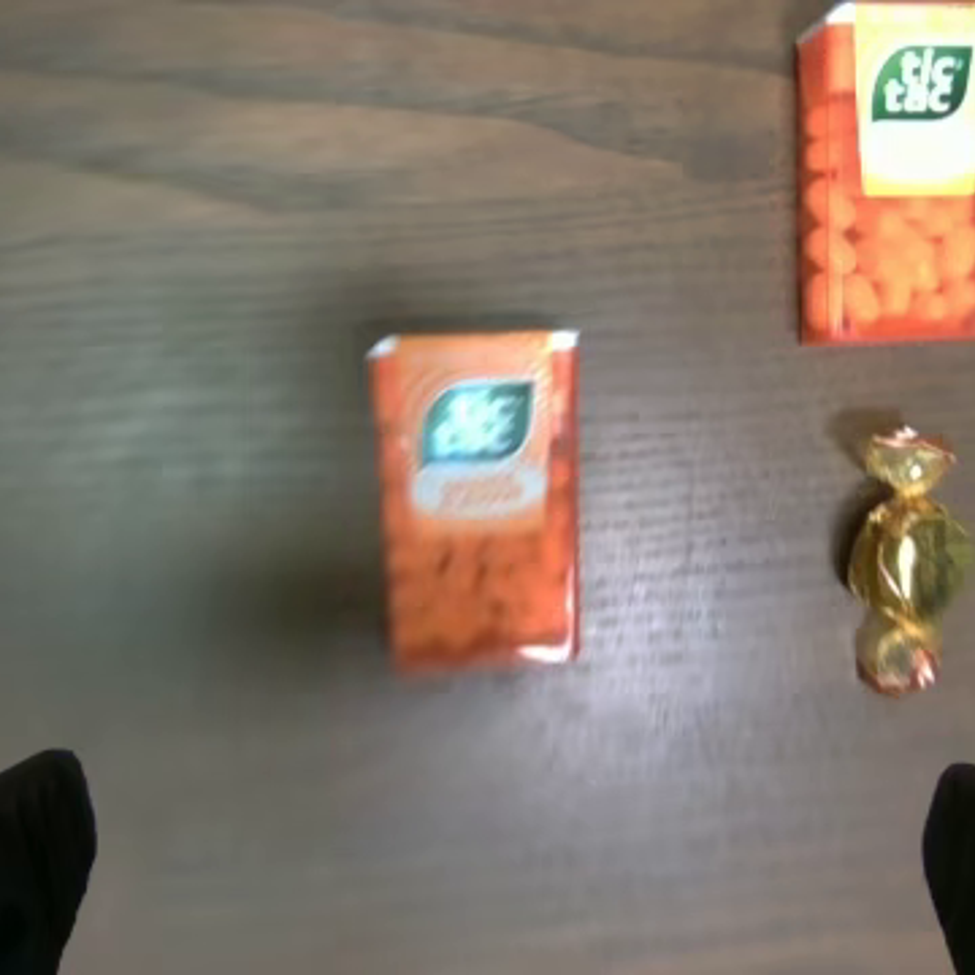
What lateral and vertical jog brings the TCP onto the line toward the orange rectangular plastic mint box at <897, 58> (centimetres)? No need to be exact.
Right by 7 cm / up by 7 cm

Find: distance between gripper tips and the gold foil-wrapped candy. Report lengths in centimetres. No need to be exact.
12 cm

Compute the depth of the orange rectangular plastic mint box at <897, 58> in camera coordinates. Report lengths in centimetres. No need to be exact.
16 cm

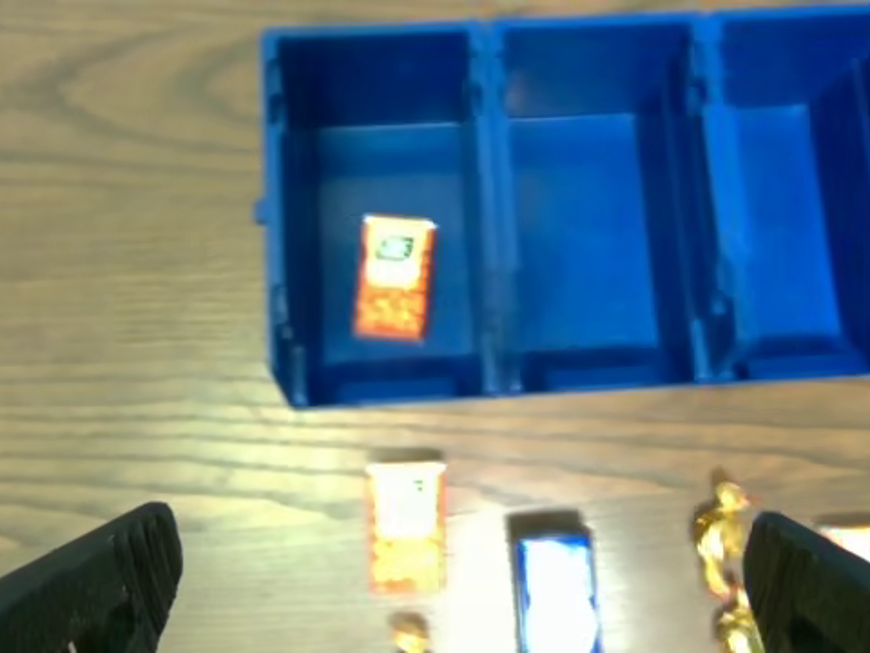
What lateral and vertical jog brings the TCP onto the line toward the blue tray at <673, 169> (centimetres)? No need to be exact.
Right by 10 cm / up by 1 cm

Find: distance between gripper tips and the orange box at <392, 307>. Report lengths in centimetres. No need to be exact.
21 cm

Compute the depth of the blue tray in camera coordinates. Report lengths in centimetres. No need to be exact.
29 cm

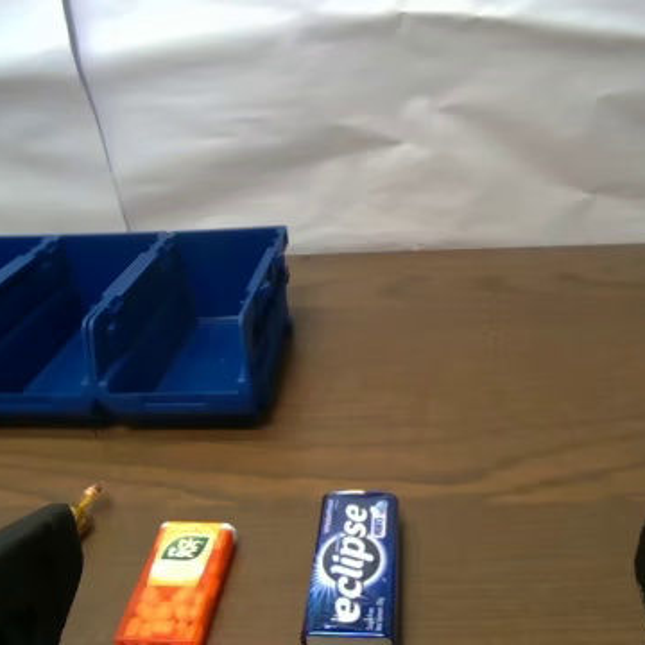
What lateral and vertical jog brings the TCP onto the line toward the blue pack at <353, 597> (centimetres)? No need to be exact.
Left by 1 cm / down by 14 cm

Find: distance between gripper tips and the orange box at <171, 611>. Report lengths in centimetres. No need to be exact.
20 cm

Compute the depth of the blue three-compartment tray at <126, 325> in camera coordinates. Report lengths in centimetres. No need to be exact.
39 cm

